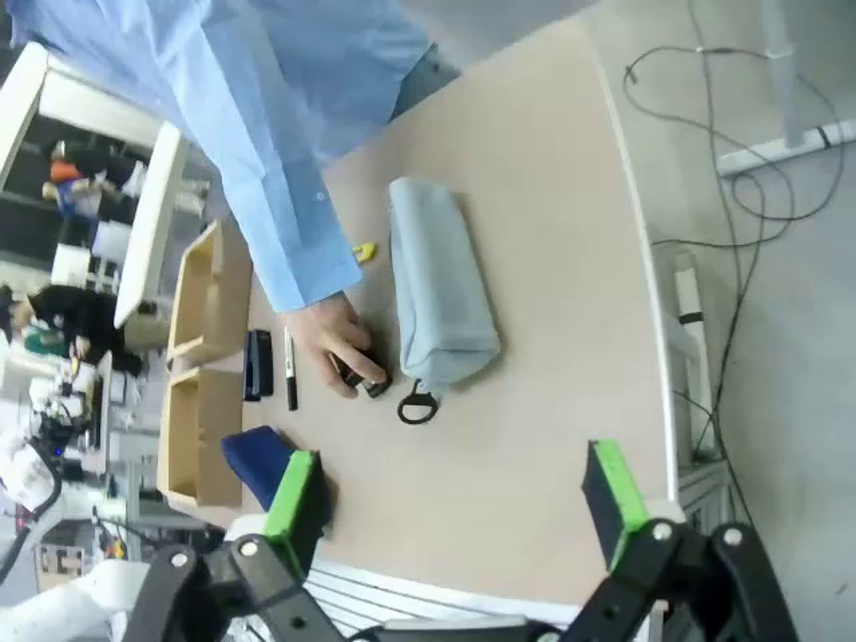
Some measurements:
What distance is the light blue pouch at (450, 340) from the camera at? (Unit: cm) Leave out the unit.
40.1
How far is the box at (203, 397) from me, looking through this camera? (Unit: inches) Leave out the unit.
29.9
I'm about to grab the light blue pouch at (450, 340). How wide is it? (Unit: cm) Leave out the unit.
8.3
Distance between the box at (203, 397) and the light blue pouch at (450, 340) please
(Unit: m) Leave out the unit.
0.549
